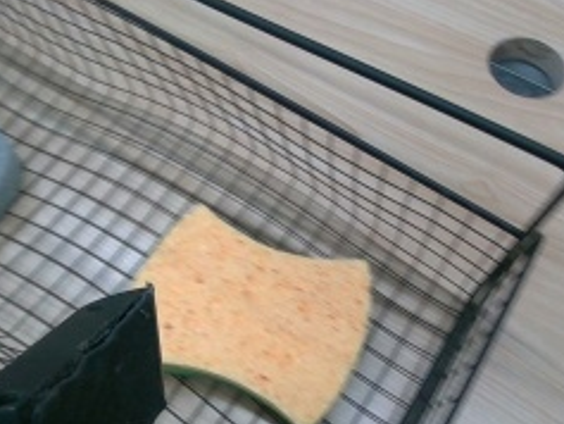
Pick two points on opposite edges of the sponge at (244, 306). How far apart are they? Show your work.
True size ≈ 10.0 cm
Endpoints: (146, 261), (358, 359)
Size in the image = sqrt((358 - 146)^2 + (359 - 261)^2) = 234 px
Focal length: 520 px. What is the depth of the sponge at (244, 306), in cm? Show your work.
Depth = focal length * true size / size in the image = 520 * 10.0 / 234 = 22.2 cm
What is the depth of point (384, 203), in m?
0.273
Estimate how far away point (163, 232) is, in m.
0.259
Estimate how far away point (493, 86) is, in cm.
30.9
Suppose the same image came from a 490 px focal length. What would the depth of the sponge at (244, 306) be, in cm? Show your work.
Depth = focal length * true size / size in the image = 490 * 10.0 / 234 = 20.9 cm
